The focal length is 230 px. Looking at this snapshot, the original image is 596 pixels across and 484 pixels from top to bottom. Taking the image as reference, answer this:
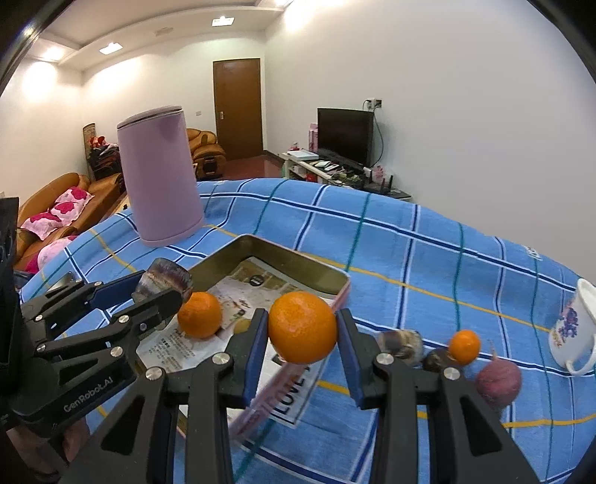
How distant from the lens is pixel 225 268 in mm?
280

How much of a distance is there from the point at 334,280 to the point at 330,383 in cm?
10.5

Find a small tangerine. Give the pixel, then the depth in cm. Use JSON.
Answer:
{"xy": [464, 346], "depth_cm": 16.2}

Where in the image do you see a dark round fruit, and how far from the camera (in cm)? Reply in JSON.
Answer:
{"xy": [434, 359], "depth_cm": 15.6}

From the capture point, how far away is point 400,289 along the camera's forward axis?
0.263 m

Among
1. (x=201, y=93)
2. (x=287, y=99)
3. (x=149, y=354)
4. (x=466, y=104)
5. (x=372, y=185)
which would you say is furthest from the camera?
(x=201, y=93)

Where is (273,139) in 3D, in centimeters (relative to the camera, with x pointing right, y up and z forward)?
(-48.7, 206.8, 362.8)

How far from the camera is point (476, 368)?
164 millimetres

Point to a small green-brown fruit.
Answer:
(242, 326)

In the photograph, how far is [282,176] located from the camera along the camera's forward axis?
2670 millimetres

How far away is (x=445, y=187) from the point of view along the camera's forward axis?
1.147 m

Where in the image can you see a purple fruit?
(497, 379)

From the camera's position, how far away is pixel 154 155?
26.8 cm

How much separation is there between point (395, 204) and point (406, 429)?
12.81 inches

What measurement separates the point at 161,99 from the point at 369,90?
11.689 ft

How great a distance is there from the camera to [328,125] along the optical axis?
71.97 inches

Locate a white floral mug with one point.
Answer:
[572, 331]

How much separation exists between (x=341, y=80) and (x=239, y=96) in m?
2.616

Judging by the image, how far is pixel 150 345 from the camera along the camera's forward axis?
0.622 feet

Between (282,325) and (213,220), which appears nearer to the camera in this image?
(282,325)

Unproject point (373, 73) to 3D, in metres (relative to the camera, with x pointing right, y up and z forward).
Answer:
(0.565, 1.430, 1.287)

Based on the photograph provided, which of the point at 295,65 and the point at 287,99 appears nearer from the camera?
the point at 295,65
